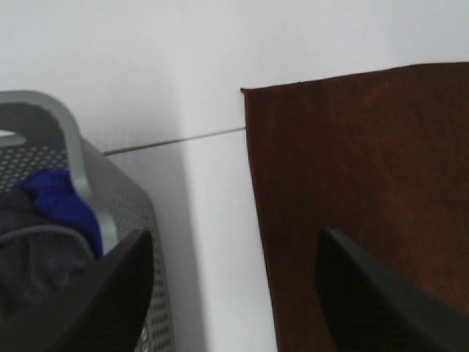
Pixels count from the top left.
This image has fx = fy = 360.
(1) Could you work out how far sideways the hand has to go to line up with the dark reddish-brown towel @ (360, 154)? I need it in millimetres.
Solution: Right by 146mm.
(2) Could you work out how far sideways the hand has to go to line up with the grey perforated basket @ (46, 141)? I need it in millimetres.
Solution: Left by 153mm.
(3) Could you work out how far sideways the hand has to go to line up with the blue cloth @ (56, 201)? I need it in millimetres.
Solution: Left by 169mm.
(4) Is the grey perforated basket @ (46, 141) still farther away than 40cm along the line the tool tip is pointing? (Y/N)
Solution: N.
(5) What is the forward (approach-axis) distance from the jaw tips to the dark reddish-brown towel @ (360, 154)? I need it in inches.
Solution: 10.8in.
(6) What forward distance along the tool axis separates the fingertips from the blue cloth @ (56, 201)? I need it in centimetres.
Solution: 21.8cm.
